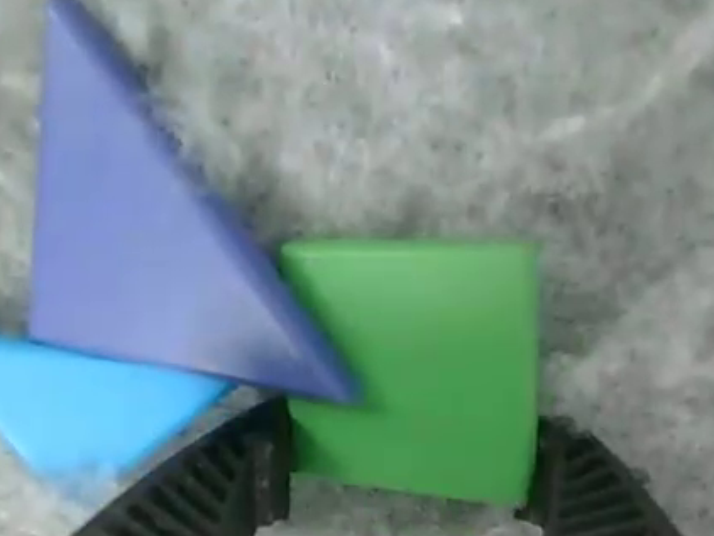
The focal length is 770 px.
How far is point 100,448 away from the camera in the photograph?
0.109m

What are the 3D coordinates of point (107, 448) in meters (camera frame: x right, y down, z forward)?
(-0.036, 0.026, 0.109)

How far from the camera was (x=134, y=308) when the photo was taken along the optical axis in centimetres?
10.5

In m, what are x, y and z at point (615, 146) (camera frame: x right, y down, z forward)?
(0.037, -0.018, 0.115)

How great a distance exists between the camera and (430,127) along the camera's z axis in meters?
0.114

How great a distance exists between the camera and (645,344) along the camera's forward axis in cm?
12.0

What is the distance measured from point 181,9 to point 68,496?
0.076 m

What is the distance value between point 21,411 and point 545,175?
8.4cm

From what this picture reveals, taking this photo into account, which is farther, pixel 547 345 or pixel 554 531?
pixel 547 345

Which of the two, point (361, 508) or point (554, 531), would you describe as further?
point (361, 508)

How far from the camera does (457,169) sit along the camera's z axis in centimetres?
11.5

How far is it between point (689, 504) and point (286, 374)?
70 millimetres

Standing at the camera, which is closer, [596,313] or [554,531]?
[554,531]

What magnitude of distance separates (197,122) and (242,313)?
0.030 metres

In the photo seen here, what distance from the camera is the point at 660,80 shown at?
0.373 feet

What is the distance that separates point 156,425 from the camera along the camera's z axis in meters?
0.109

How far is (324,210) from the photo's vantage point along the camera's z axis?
4.52 inches

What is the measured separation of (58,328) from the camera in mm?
107

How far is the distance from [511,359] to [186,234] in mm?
46

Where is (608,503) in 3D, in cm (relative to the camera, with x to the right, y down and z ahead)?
(3.2, 3.0, 10.0)
